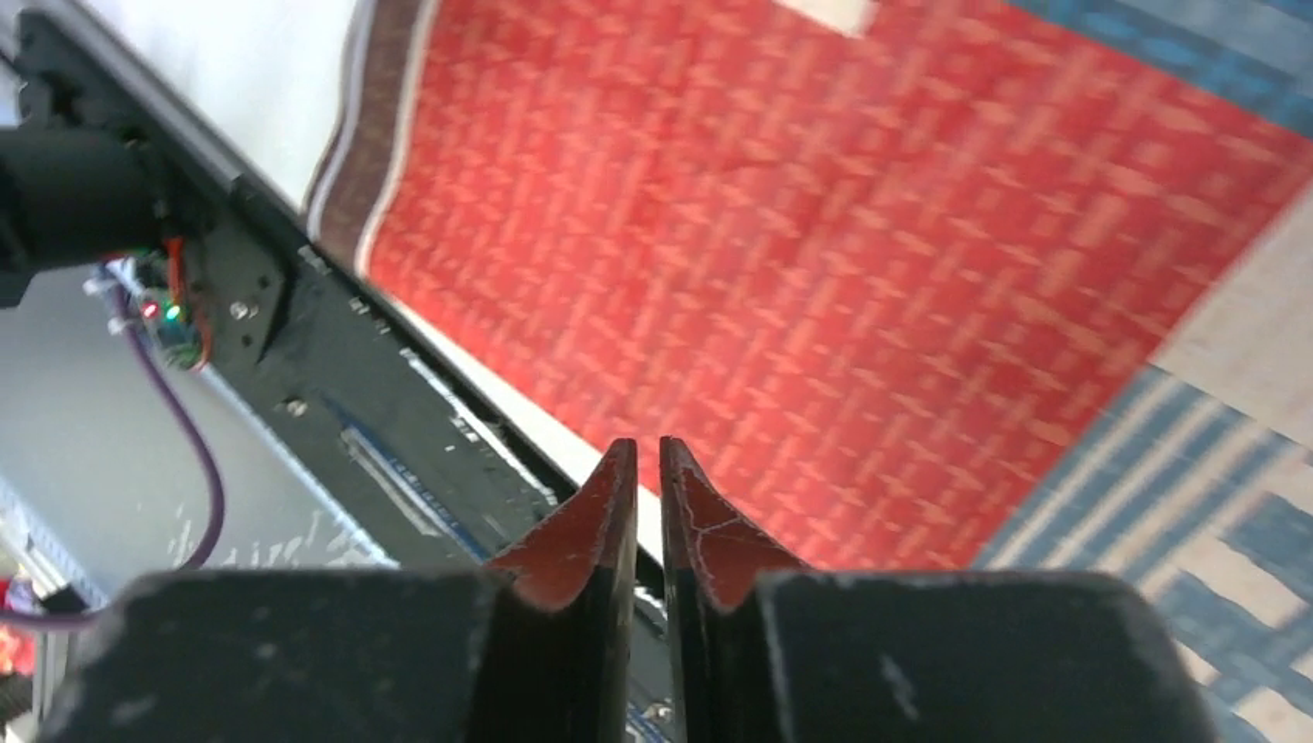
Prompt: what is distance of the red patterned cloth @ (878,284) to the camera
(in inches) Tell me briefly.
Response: Close to 7.5 in.

